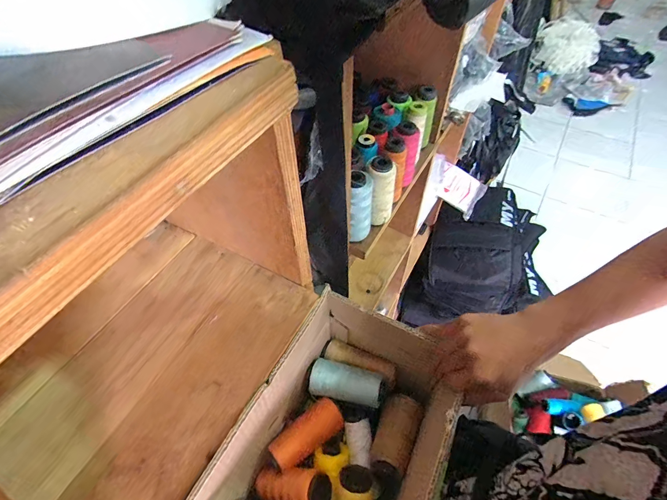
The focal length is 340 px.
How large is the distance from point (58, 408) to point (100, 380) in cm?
4.3

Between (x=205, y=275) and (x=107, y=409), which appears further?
(x=205, y=275)

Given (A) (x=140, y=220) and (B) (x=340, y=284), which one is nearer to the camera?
(A) (x=140, y=220)

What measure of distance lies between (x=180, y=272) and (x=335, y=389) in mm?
272

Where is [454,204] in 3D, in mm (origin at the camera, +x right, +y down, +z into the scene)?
(363, -138, 1023)

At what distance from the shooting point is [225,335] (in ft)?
1.34

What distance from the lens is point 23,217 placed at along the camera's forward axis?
0.14 metres

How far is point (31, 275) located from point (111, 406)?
311mm

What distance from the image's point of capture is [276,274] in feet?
1.50

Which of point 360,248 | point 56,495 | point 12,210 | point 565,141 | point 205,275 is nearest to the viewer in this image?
point 12,210

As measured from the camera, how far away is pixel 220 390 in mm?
371

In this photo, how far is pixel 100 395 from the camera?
1.206ft

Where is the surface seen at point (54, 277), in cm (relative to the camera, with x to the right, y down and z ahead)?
(-10.7, 1.0, 13.1)

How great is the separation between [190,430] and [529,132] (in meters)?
2.45

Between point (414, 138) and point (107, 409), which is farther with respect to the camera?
point (414, 138)

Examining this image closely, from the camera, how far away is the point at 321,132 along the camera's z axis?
13.95 inches

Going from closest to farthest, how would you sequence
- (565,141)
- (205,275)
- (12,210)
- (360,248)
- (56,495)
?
(12,210)
(56,495)
(205,275)
(360,248)
(565,141)

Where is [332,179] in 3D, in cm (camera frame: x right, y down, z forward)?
(-0.1, -8.4, 40.7)

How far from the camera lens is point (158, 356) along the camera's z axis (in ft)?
1.28

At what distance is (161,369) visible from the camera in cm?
38.4

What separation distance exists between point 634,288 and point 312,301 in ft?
1.11

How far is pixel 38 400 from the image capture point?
361mm

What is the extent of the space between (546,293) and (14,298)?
1.68 metres
